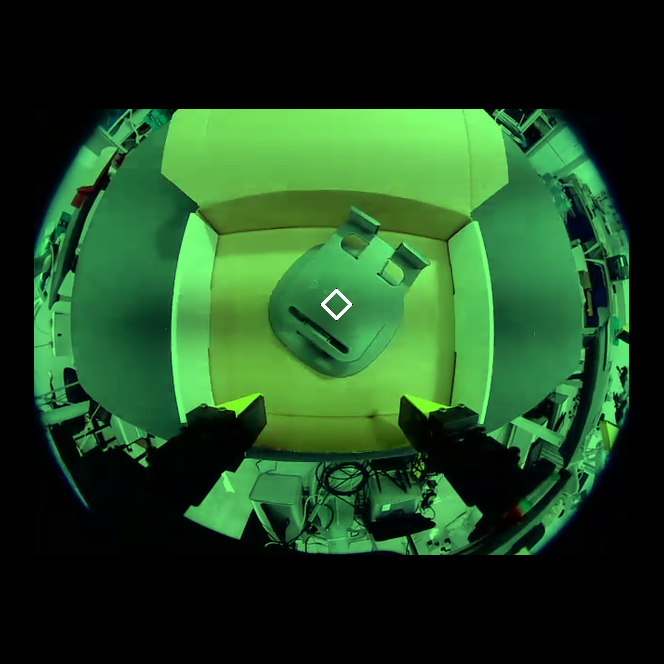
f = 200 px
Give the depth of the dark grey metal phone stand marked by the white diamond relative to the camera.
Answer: about 4.3 in
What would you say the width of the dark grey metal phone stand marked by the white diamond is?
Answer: about 3.2 in
